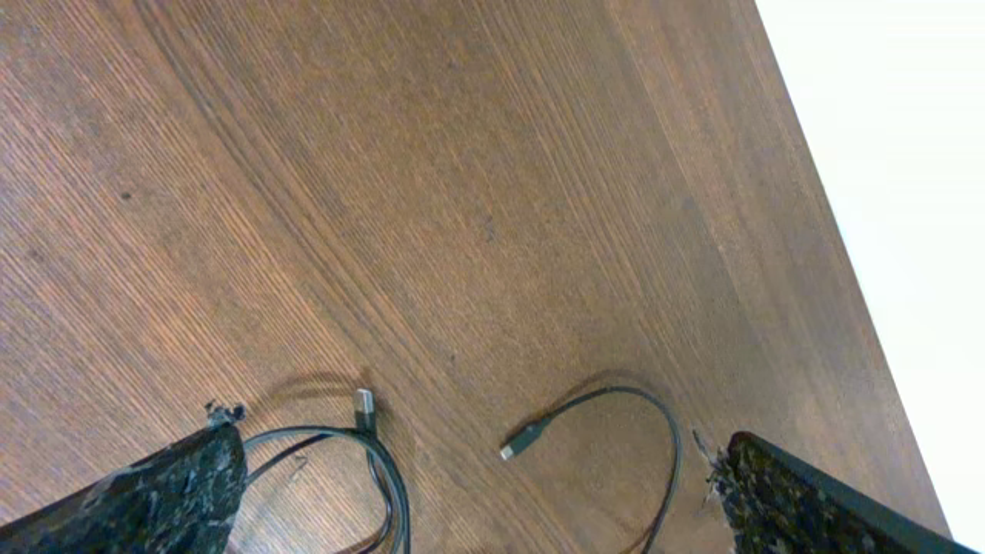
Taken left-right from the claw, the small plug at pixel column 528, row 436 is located 0.024 m to the right.
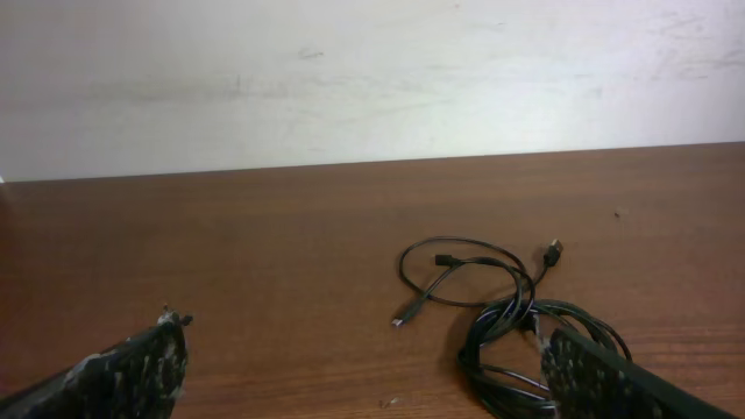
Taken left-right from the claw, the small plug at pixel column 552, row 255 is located 0.185 m to the right.
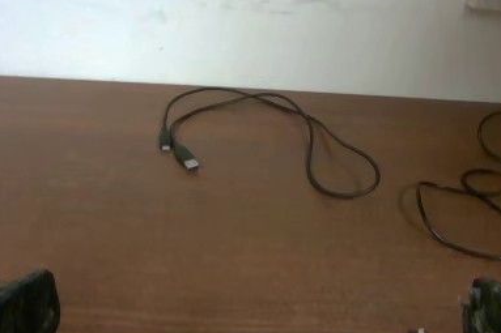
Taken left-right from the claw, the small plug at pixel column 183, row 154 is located 0.088 m to the left.
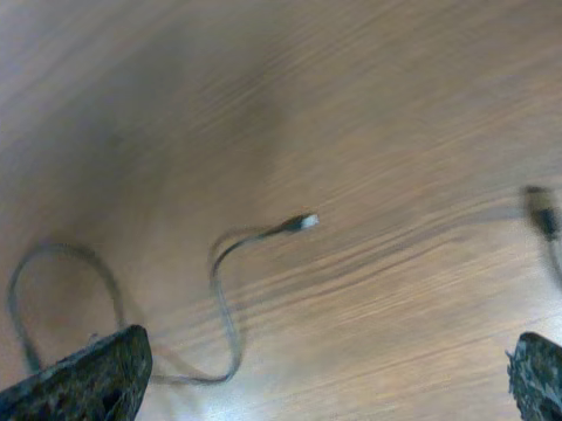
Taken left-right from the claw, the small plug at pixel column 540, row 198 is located 0.146 m to the right.
